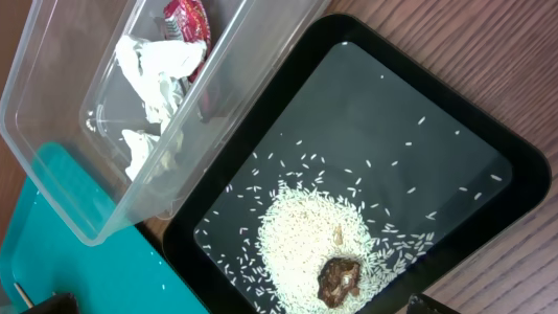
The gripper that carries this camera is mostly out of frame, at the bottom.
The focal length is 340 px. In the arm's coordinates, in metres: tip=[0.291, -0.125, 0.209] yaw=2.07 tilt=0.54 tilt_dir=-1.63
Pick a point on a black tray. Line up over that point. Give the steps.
Black tray: at (511, 158)
Spot straight below the gripper: (358, 195)
Offset right in the picture ≈ 0.100 m
Offset up in the picture ≈ 0.034 m
Picture right, in the arm's axes = (cos(yaw), sin(yaw)) = (cos(2.07), sin(2.07)) = (-0.479, 0.878)
Picture up, in the arm's axes = (-sin(yaw), cos(yaw)) = (-0.878, -0.479)
Move = offset right × picture right + offset up × picture up = 0.100 × (-0.479, 0.878) + 0.034 × (-0.878, -0.479) = (-0.078, 0.072) m
Target = tip + move = (0.291, -0.125) + (-0.078, 0.072) = (0.213, -0.053) m
Length of the move = √((-0.078)² + 0.072²) = 0.106 m
Lined up already (within 0.02 m)? 0.106 ≥ 0.02, so no
